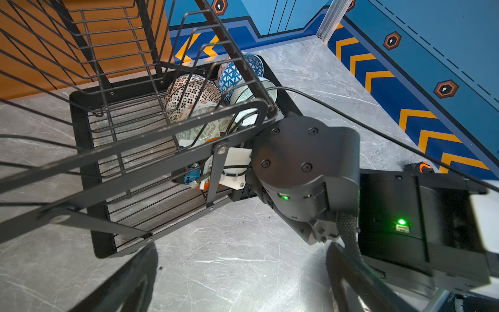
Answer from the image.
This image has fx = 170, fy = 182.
Input: How far sideways must you move the gripper to be aligned with the dish rack at (79,129)?
A: 27.6 cm right
B: 27.6 cm left
Output: B
Input: Measured only along the gripper's pointing direction, how far away from the fingertips is the dish rack at (79,129)?
A: 22.6 cm
B: 12.8 cm
Output: A
